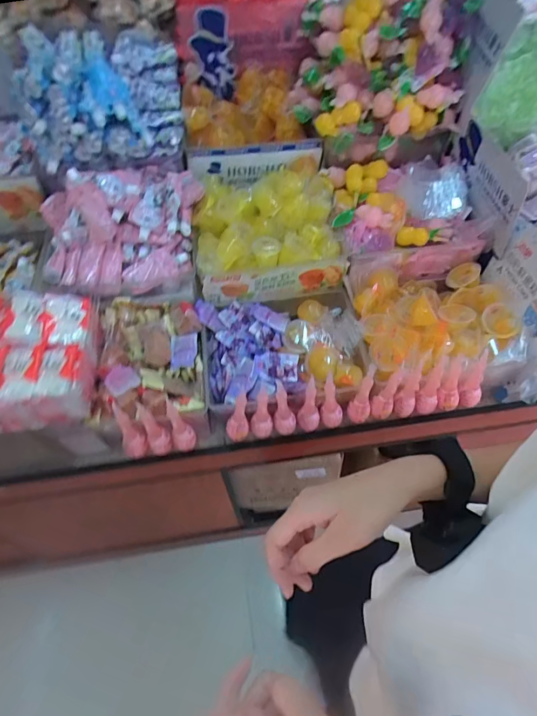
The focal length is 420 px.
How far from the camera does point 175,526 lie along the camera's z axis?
1.313m

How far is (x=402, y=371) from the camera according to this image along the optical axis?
2.421 ft

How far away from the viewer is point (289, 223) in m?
0.899

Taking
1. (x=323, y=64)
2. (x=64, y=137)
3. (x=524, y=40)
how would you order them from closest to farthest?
(x=64, y=137), (x=323, y=64), (x=524, y=40)

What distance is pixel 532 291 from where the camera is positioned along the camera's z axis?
79.3cm

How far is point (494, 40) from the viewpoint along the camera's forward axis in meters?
0.900

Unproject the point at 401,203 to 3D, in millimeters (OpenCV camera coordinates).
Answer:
(292, -336, 929)

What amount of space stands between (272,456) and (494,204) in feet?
2.293

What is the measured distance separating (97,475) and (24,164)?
26.06 inches

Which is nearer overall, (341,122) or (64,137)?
(64,137)

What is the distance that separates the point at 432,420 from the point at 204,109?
2.581 ft

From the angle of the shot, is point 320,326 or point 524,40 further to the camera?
point 524,40

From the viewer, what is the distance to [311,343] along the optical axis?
0.864 m

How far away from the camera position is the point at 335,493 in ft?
1.130

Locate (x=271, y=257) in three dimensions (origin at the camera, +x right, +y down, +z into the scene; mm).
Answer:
(7, -199, 846)

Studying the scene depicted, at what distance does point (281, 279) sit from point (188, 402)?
0.316 m

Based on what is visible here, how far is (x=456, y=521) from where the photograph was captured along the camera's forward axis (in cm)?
34.0

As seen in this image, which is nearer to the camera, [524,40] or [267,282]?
[267,282]

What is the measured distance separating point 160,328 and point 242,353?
0.559 ft

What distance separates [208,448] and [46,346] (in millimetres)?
350

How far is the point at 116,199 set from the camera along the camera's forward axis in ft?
2.651

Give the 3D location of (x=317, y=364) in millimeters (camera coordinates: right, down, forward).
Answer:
(99, 14, 856)

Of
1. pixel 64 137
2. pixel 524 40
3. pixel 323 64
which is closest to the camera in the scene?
pixel 64 137
